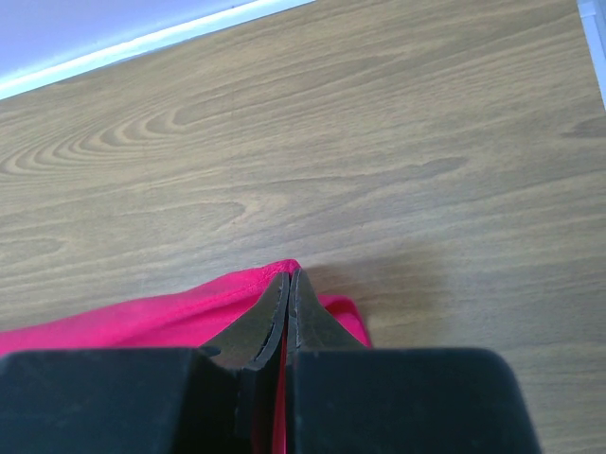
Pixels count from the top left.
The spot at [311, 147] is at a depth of 9.3 inches.
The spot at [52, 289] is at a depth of 10.9 inches.
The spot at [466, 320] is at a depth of 7.7 inches.
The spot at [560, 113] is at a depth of 7.8 inches.
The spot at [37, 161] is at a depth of 11.9 inches.
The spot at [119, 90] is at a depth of 11.3 inches.
